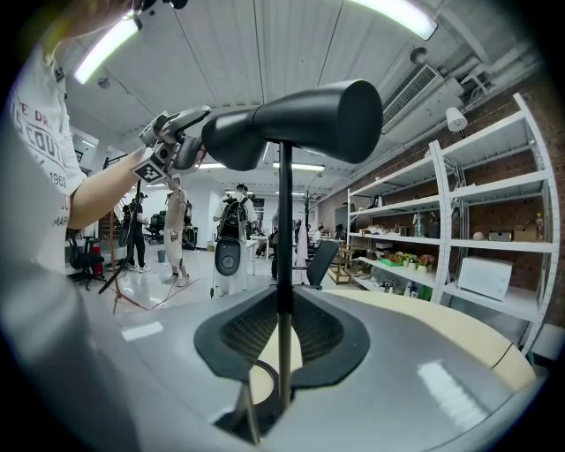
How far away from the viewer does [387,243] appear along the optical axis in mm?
2036

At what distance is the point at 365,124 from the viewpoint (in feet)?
0.259

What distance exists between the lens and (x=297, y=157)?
324.6 centimetres

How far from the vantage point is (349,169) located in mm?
3619

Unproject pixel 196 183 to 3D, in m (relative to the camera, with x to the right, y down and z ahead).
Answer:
(-3.475, -1.568, 4.620)

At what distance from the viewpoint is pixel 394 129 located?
1.371m

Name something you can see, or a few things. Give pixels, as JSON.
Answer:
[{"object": "thin stem", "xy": [284, 230]}]

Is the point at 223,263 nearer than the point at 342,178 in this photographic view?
Yes

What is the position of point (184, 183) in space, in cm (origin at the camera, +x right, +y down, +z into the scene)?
(-402.0, -160.4, 456.7)

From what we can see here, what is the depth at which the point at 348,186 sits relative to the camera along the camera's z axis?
3.989 meters

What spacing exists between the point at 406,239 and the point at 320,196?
3.916m

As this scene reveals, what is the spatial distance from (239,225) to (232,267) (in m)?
0.529

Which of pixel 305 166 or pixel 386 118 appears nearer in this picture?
pixel 386 118

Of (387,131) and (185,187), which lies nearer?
(387,131)

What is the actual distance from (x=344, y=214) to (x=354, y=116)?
4050mm

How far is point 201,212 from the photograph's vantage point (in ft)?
15.225

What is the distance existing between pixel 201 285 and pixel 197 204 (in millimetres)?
3666

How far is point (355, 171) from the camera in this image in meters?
3.605
